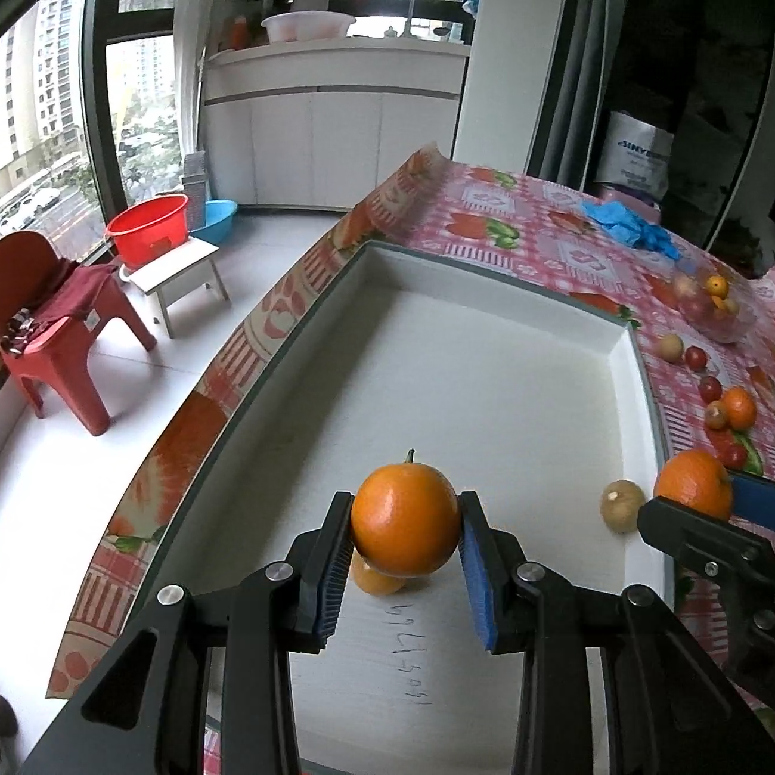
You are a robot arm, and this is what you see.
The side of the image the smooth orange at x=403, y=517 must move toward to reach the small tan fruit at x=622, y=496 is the right.
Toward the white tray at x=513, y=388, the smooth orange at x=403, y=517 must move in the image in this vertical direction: up.
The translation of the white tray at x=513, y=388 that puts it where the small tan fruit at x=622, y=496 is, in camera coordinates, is 4.2 centimeters right, 5.7 centimeters down and 6.5 centimeters back.
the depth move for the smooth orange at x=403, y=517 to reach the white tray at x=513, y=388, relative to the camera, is farther
